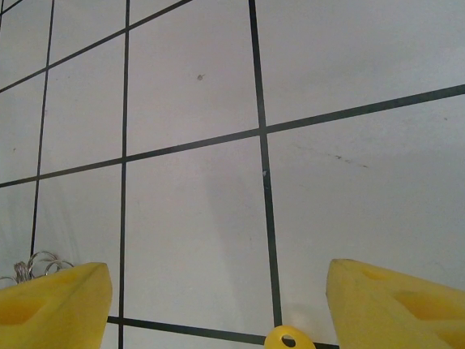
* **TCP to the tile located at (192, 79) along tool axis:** 13.0 cm
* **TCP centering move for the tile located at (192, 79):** 1.4 cm to the left; 2.8 cm up
